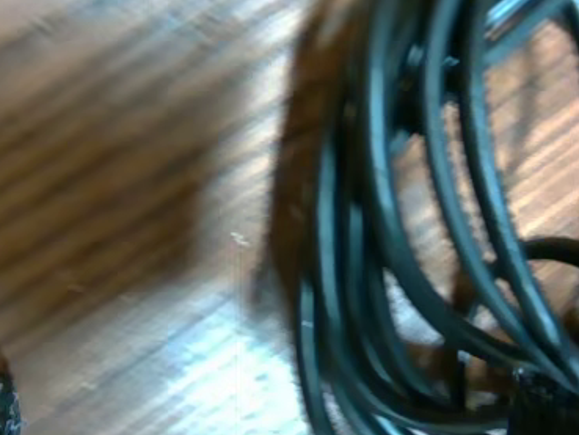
pixel x=457, y=368 depth from viewpoint: 13 centimetres
closest between pixel x=411, y=211 and pixel x=513, y=259: Pixel x=513, y=259
range pixel x=325, y=146 to pixel x=513, y=259: 4 centimetres
measured depth of pixel x=142, y=270: 10 centimetres
pixel x=273, y=27 depth estimate: 9 centimetres
straight-line distance pixel x=411, y=211 to pixel x=142, y=270: 6 centimetres
pixel x=121, y=324 distance from lens: 10 centimetres
pixel x=325, y=146 depth: 10 centimetres
